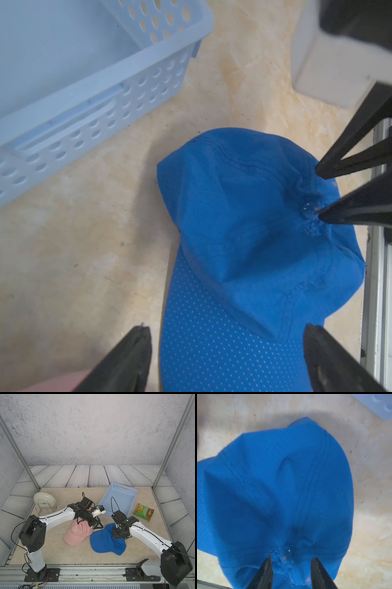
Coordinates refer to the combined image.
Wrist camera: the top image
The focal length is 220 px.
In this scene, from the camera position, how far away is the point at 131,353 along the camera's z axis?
7.5 cm

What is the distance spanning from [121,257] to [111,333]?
0.05 meters

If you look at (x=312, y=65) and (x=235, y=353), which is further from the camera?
(x=235, y=353)

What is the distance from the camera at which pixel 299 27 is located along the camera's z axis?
2.65 inches

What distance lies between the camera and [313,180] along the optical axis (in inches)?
6.67

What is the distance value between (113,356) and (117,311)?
105mm

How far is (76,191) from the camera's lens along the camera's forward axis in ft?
0.60

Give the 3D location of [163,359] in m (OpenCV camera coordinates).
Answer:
(-0.024, 0.117, 0.165)

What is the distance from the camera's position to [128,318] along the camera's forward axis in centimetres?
16.9

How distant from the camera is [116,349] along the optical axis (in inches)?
3.03

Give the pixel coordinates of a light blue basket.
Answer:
(52, 135)

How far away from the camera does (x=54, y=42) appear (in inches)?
8.18

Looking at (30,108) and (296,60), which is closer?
(296,60)

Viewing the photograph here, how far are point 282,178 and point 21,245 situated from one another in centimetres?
19.2

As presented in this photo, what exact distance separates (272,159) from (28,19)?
0.750 feet

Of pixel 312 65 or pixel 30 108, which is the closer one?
pixel 312 65

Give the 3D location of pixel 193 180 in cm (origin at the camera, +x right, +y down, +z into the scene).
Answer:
(0.0, -0.9, 15.5)

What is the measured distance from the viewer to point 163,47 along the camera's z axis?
0.494 ft

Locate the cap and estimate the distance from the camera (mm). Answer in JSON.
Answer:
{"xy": [239, 220], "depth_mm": 154}
